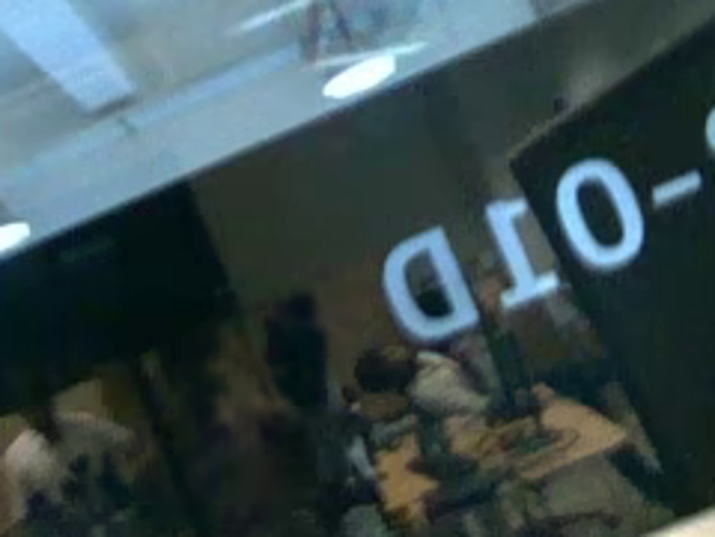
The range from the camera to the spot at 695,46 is 85 cm.
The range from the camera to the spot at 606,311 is 85 cm.
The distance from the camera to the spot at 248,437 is 87 cm.
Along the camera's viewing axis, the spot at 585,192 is 85 cm out.
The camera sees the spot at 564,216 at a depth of 85 cm.
